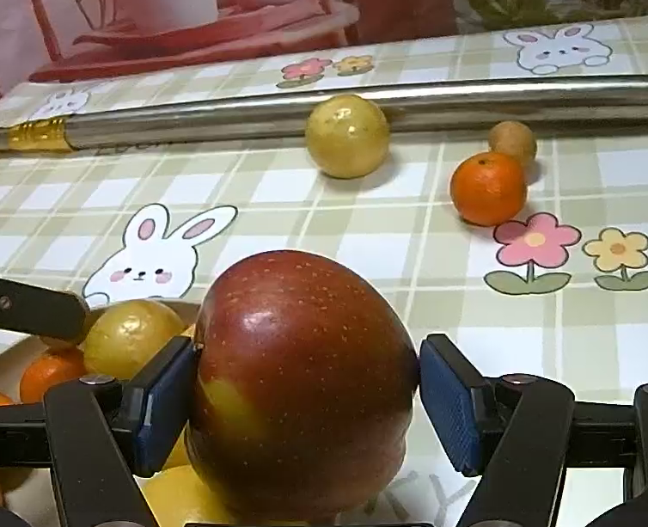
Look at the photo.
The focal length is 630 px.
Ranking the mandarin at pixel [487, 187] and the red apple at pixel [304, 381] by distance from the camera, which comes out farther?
Probably the mandarin.
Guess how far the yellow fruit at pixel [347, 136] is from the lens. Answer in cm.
I'd say 35.4 cm.
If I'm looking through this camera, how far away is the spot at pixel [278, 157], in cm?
That's 41.4 cm.
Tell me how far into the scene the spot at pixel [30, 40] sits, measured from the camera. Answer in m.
It's roughly 0.796 m from the lens.
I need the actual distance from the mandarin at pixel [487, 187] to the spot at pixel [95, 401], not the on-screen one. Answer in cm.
The distance is about 24.1 cm.
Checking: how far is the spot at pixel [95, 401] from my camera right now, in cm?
The camera is 9.1 cm from the spot at pixel [95, 401].
